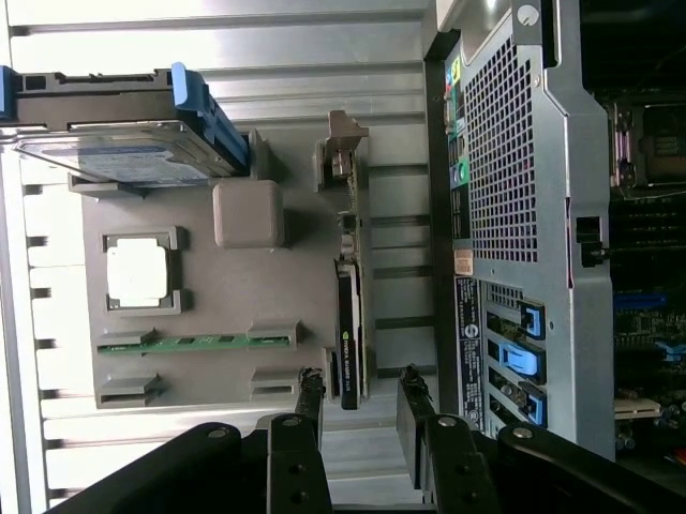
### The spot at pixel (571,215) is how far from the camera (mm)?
~163mm.

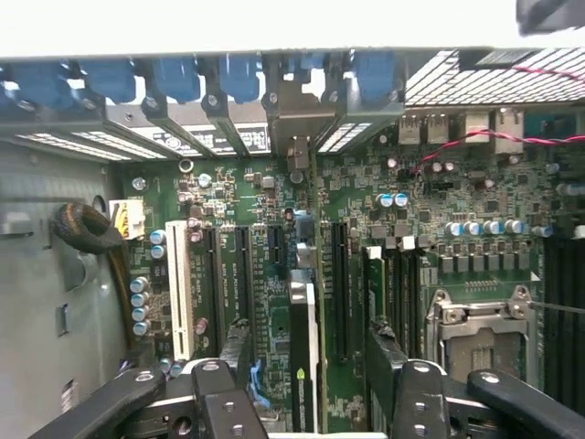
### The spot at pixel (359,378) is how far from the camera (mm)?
~240mm.

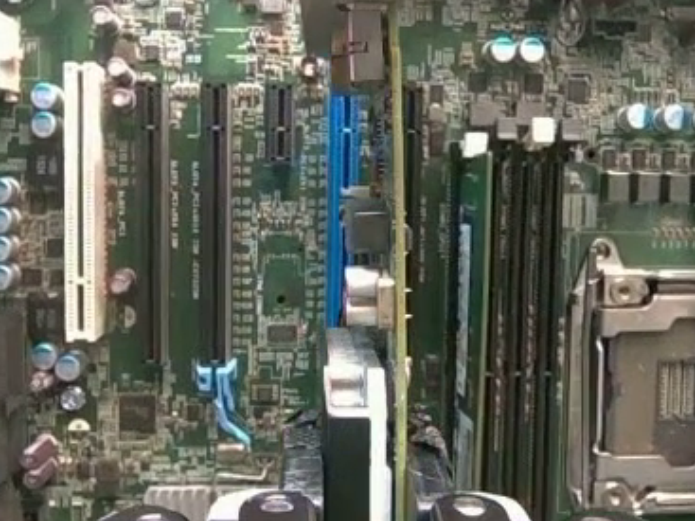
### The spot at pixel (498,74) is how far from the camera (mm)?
~243mm.

